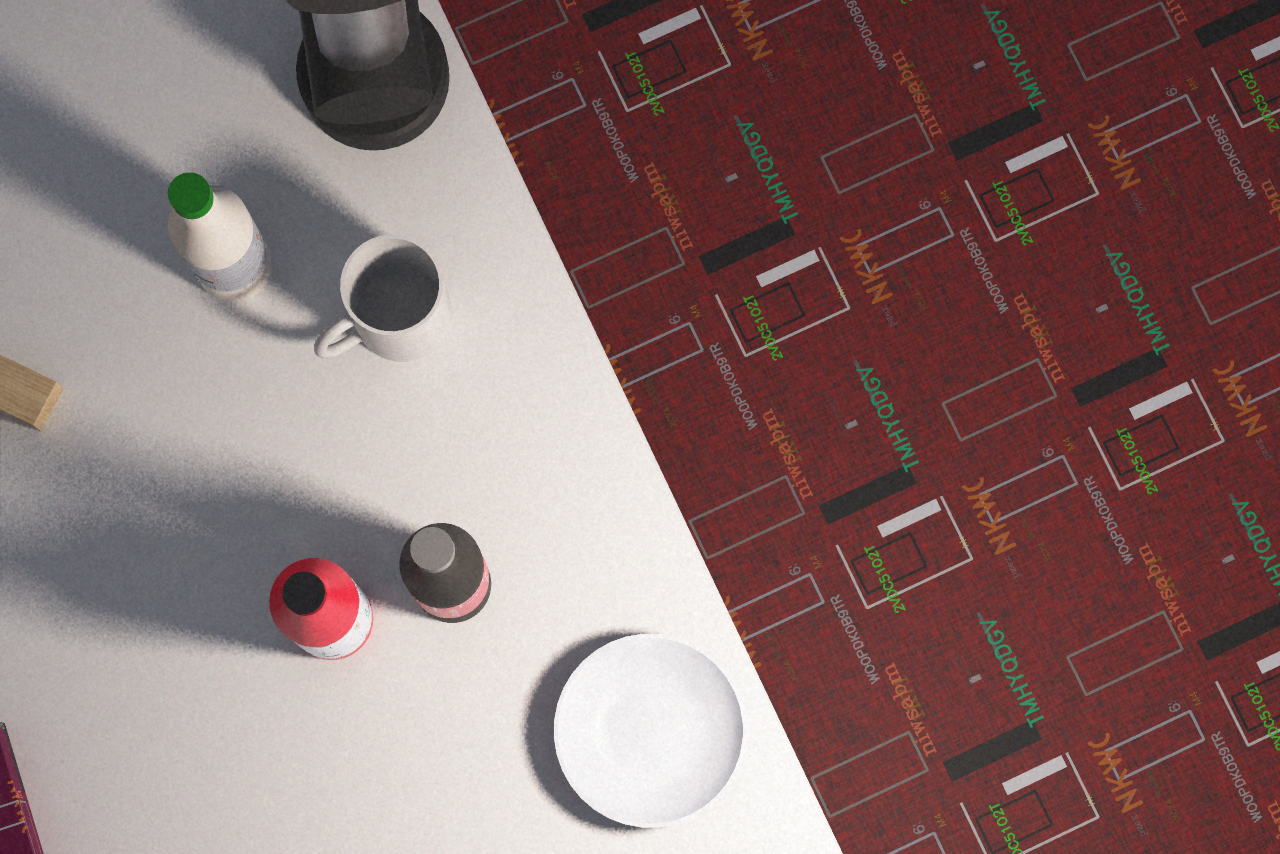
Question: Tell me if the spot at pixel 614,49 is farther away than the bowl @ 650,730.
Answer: Yes

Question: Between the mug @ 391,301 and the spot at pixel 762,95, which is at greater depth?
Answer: The spot at pixel 762,95

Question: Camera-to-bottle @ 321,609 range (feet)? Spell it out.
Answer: Seven feet

